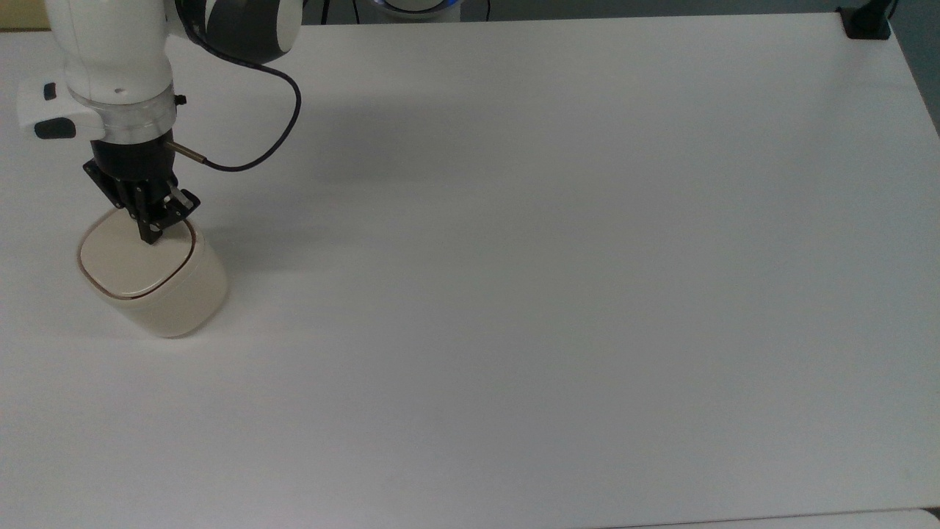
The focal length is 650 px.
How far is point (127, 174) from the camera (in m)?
0.636
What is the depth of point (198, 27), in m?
0.583
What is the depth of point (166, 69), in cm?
58.5
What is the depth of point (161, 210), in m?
0.725
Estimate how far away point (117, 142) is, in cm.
59.7
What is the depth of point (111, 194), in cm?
71.1
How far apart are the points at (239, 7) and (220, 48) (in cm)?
5.3
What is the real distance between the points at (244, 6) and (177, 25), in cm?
7.4
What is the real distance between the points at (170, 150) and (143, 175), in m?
0.036
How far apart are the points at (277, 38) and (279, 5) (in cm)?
2.9
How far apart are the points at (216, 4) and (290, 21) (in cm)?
6.3
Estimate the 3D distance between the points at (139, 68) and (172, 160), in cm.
13.0
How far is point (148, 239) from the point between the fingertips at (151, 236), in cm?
1.5
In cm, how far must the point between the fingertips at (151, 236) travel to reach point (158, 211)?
5.5
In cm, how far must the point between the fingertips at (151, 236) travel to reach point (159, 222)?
6.3
